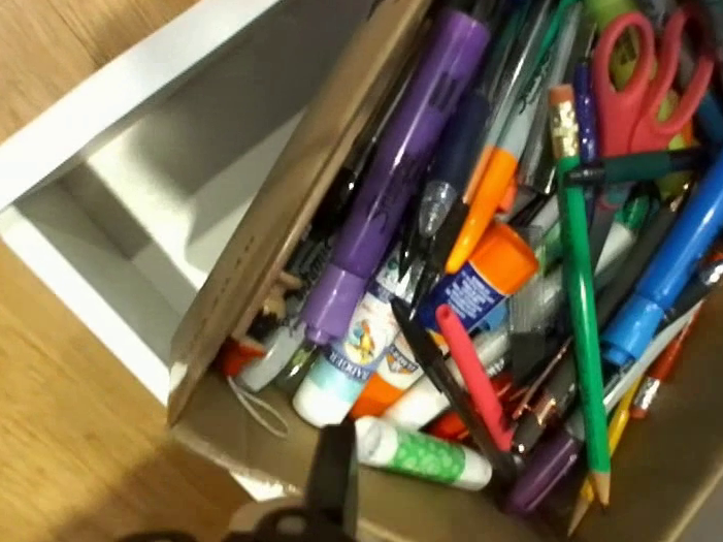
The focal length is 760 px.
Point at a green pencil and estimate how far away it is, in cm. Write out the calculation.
Location: (573, 230)
Endpoints: (560, 85), (599, 501)
Span in the image = sqrt((599 - 560)^2 + (501 - 85)^2) = 418 px
Actual span: about 17.6 cm
Distance from the camera = focal length * actual span / span in the image = 760 * 17.6 / 418 = 32.0 cm
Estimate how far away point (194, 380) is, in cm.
24.0
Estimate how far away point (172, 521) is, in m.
0.844
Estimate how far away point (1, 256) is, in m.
0.713
